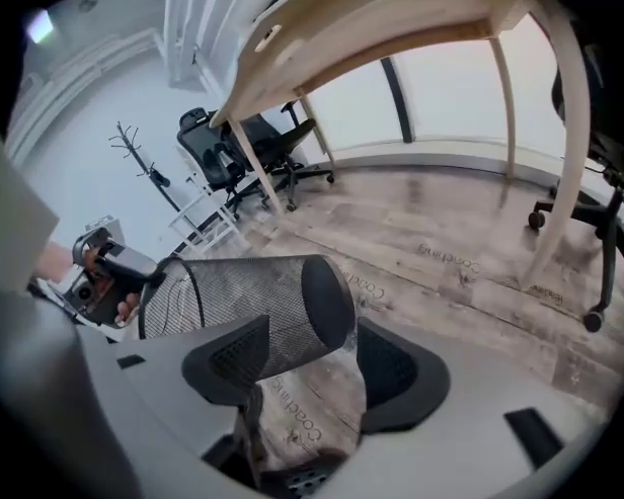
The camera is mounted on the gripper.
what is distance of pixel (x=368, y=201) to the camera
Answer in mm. 745 mm
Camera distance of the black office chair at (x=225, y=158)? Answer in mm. 1240 mm
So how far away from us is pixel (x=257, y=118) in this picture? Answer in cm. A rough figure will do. 113 cm
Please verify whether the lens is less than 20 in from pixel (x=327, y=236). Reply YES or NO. NO
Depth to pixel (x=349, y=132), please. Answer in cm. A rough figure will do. 125 cm
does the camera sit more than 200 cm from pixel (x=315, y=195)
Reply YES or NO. NO
